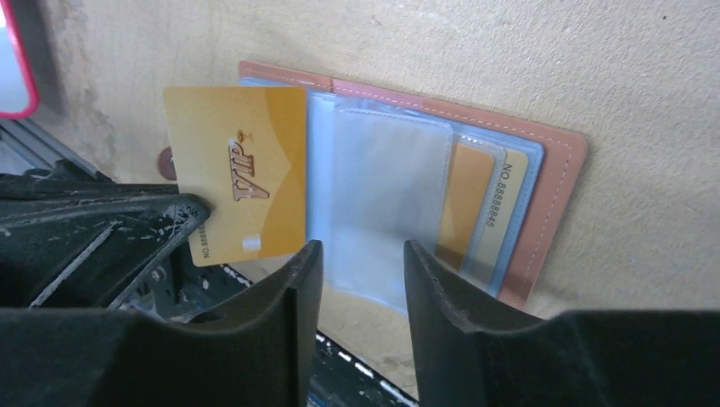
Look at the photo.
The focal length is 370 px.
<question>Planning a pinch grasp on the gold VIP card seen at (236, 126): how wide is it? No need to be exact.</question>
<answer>roughly 5 cm</answer>
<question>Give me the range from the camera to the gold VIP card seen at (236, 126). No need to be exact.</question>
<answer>The camera is 15 cm from the gold VIP card seen at (236, 126).</answer>
